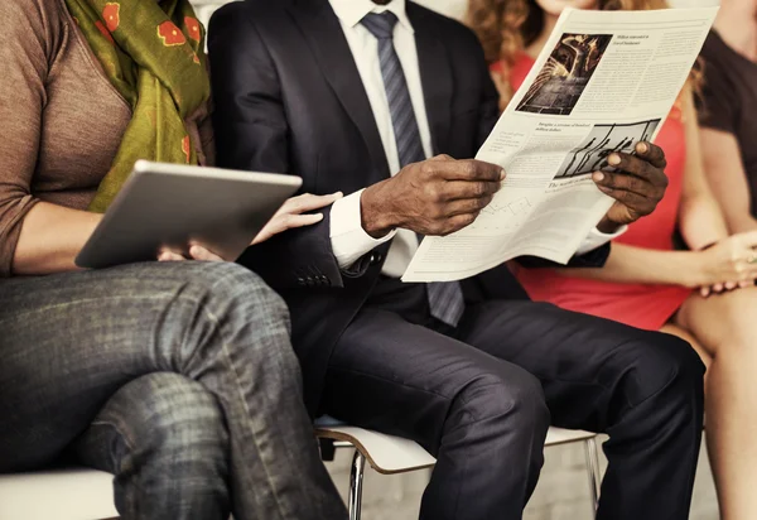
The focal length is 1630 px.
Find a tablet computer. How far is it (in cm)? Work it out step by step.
Location: (184, 213)
Endpoints: (78, 254), (300, 183)
Apparent size = sqrt((300 - 78)**2 + (254 - 183)**2) = 233 px
True size ~ 29.1 cm
Depth = focal length * true size / apparent size = 1630 * 29.1 / 233 = 203.6 cm
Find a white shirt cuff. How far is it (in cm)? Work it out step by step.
Location: (351, 231)
Endpoints: (345, 197), (355, 261)
Apparent size = sqrt((355 - 345)**2 + (261 - 197)**2) = 65 px
True size ~ 9.4 cm
Depth = focal length * true size / apparent size = 1630 * 9.4 / 65 = 235.7 cm
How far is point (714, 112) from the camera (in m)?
3.25
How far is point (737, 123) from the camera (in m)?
3.28
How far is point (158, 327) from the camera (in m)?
2.00
